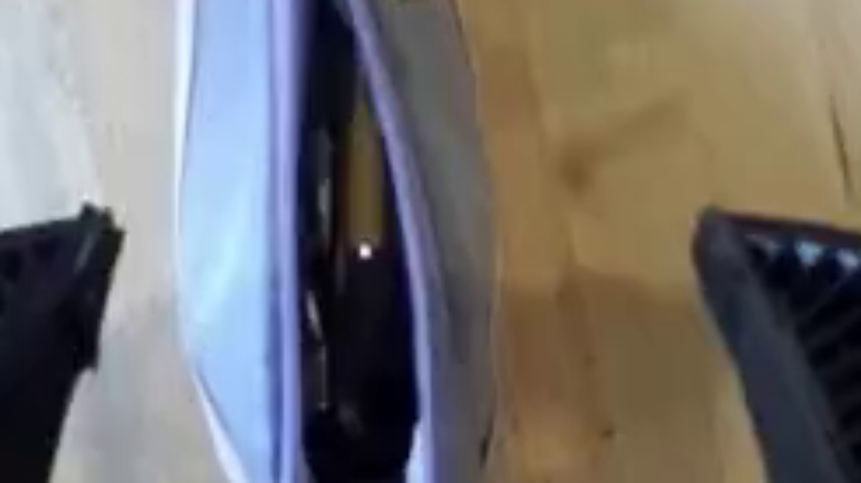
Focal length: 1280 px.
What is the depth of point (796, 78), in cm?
40.5
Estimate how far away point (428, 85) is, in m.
0.310
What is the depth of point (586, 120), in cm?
40.1
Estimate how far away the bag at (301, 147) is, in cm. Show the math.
Actual span ≈ 7.5 cm
Edge pixels: (180, 147), (481, 147)
Span in pixels = 481 - 180 = 301 px
Distance from the camera = focal length * actual span / span in pixels = 1280 * 7.5 / 301 = 31.9 cm
